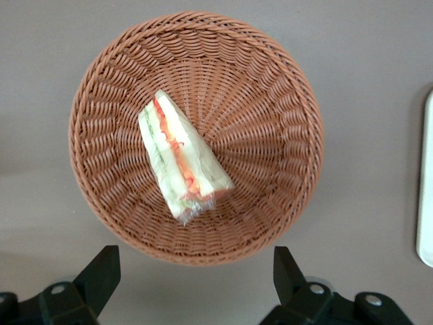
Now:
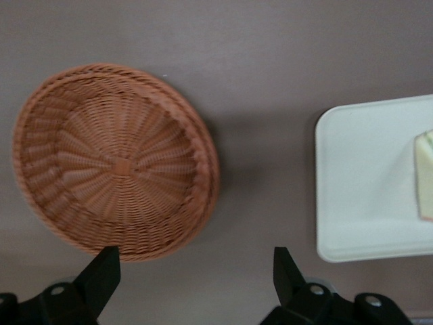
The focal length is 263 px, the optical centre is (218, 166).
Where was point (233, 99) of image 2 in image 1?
[331, 69]
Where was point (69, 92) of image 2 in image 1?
[145, 51]
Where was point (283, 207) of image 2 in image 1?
[378, 200]
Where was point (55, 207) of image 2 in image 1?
[109, 196]
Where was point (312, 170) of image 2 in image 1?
[417, 156]
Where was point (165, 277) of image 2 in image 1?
[228, 289]
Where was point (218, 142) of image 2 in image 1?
hidden
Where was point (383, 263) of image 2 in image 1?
out of view
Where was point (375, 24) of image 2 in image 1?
out of view
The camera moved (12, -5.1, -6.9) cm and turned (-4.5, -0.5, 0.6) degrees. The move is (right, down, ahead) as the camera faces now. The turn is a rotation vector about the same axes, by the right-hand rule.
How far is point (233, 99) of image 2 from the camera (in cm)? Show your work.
In image 1: (331, 69)
Lens distortion: small
Corrected for the turn = (331, 69) rotated by (4.5, 0.5, -0.6) degrees = (336, 43)
Disparity in x = 336 - 233 = 103 px
Pixels from centre = 336 - 218 = 118 px
Depth = (focal length * move right - pixels from centre * move ahead) / disparity = (263 * 12 - 118 * (-6.9)) / 103 = (3156 - (-814.2)) / 103 = 3970.2 / 103 = 38.5 cm
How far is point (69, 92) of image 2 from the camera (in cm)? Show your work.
In image 1: (145, 51)
Lens distortion: small
Corrected for the turn = (145, 51) rotated by (4.5, 0.5, -0.6) degrees = (143, 27)
Disparity in x = 143 - 69 = 74 px
Pixels from centre = 143 - 218 = -75 px
Depth = (focal length * move right - pixels from centre * move ahead) / disparity = (263 * 12 - (-75) * (-6.9)) / 74 = (3156 - 517.5) / 74 = 2638.5 / 74 = 35.7 cm
